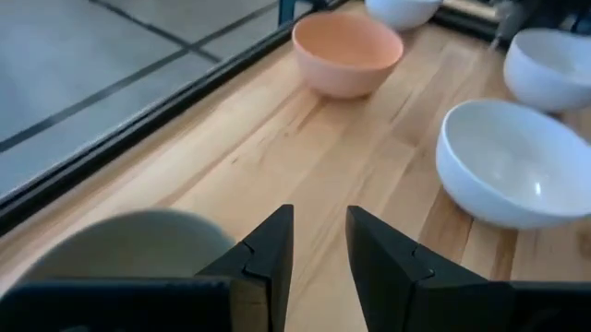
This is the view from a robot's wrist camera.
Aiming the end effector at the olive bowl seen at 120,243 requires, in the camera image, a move down.
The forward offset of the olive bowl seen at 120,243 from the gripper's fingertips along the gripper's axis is 9.3 cm.
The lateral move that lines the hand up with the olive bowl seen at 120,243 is 14.4 cm to the left.
